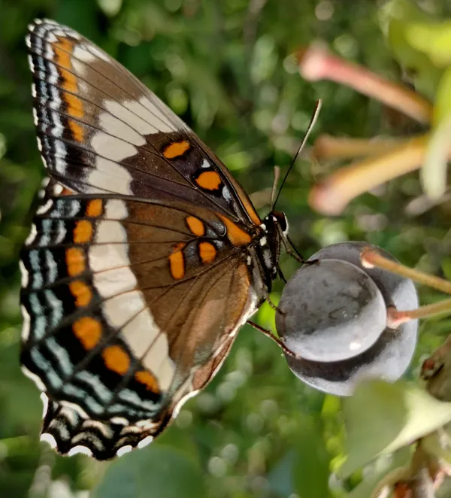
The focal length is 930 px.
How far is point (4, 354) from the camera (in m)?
0.154
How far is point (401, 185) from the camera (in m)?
0.167
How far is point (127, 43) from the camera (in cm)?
15.9
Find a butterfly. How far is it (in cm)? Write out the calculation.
Location: (128, 254)
Edges: (101, 50), (143, 444)
Span in pixels = √((143 - 101)² + (444 - 50)²) = 396 px
Physical span ≈ 5.6 cm
Distance from the camera = focal length × physical span / span in pixels = 930 × 5.6 / 396 = 13.2 cm
